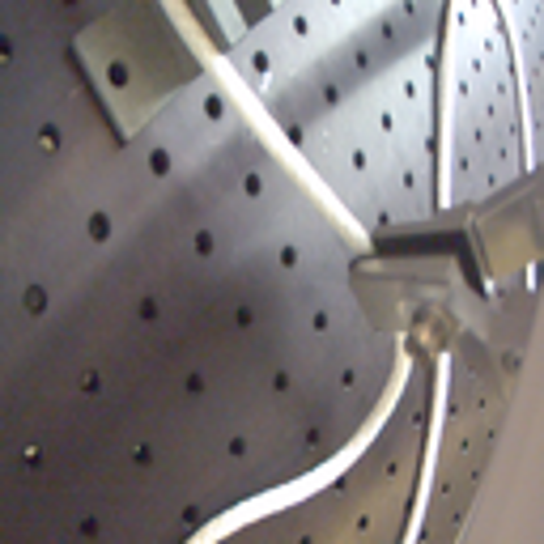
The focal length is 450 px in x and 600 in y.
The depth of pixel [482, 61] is 249 mm.
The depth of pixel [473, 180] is 240 mm.
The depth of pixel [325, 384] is 174 mm.
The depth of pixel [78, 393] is 120 mm.
